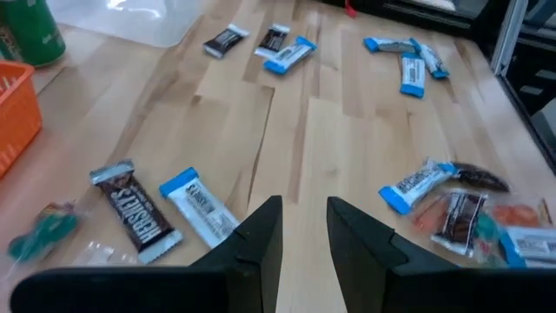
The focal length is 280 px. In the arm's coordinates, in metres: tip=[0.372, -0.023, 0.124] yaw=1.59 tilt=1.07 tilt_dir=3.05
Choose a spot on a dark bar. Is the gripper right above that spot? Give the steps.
Dark bar: at (135, 209)
Spot straight below the gripper: (260, 296)
Offset right in the picture: about -0.102 m
Offset up in the picture: about 0.056 m
Picture right, in the arm's axes = (cos(yaw), sin(yaw)) = (cos(1.59), sin(1.59)) = (-0.019, 1.000)
Picture up, in the arm's axes = (-sin(yaw), cos(yaw)) = (-1.000, -0.019)
Move = offset right * picture right + offset up * picture up = -0.102 * (-0.019, 1.000) + 0.056 * (-1.000, -0.019) = (-0.054, -0.103) m
New position = tip + move = (0.372, -0.023) + (-0.054, -0.103) = (0.318, -0.126) m
Distance to move = sqrt((-0.054)^2 + (-0.103)^2) = 0.116 m
Lined up (within 0.02 m)? 0.116 >= 0.02, so no
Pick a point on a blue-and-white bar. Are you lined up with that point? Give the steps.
Blue-and-white bar: at (199, 209)
Spot straight below the gripper: (260, 296)
Offset right in the picture: about -0.054 m
Offset up in the picture: about 0.059 m
Picture right, in the arm's axes = (cos(yaw), sin(yaw)) = (cos(1.59), sin(1.59)) = (-0.019, 1.000)
Picture up, in the arm's axes = (-sin(yaw), cos(yaw)) = (-1.000, -0.019)
Move = offset right * picture right + offset up * picture up = -0.054 * (-0.019, 1.000) + 0.059 * (-1.000, -0.019) = (-0.058, -0.055) m
New position = tip + move = (0.372, -0.023) + (-0.058, -0.055) = (0.314, -0.078) m
Distance to move = sqrt((-0.058)^2 + (-0.055)^2) = 0.080 m
Lined up (within 0.02 m)? 0.080 >= 0.02, so no
